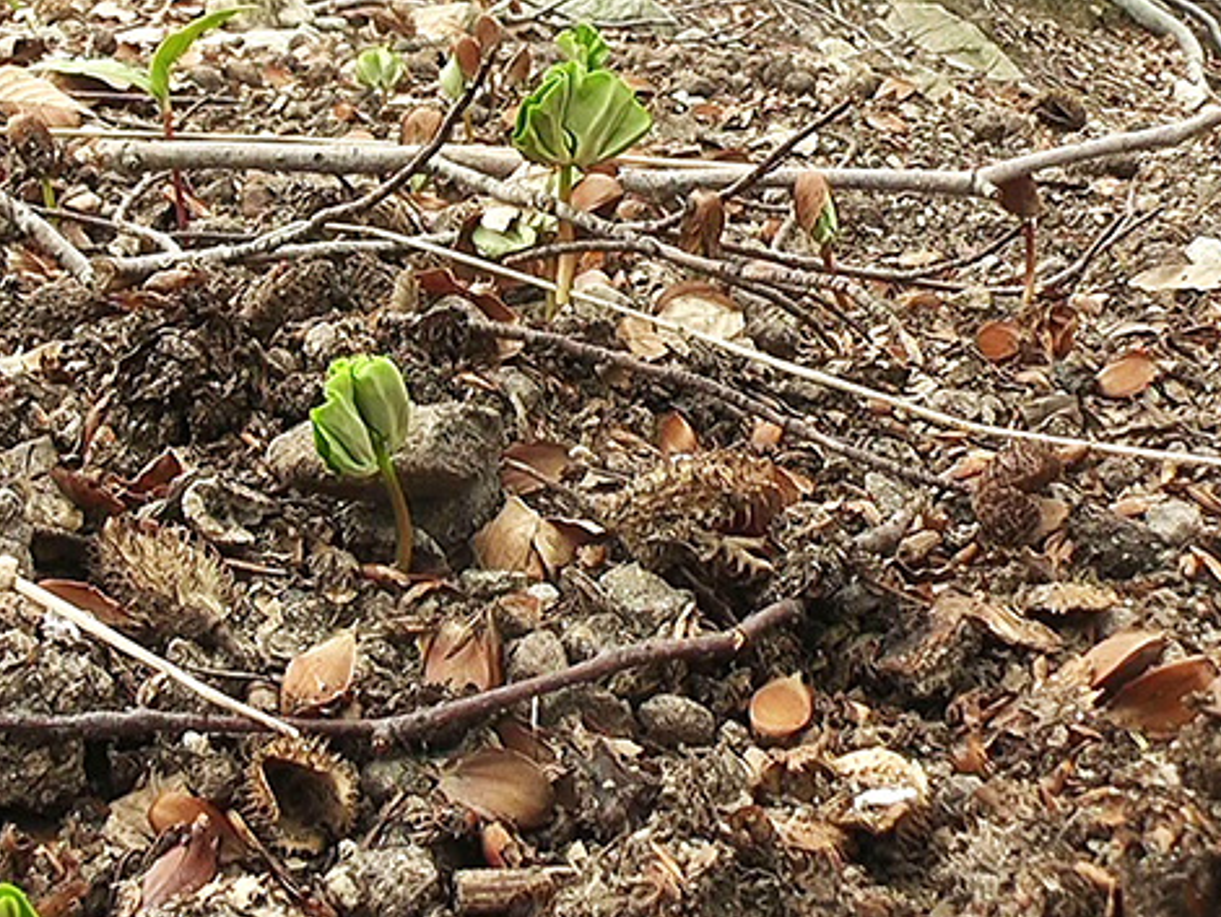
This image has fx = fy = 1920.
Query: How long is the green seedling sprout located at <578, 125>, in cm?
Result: About 7.7 centimeters.
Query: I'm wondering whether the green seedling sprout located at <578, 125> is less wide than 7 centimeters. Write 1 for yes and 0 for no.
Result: 1
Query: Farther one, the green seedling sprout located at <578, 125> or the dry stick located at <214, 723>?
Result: That would be the green seedling sprout.
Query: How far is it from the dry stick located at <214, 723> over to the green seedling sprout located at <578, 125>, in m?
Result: It's about 0.209 meters.
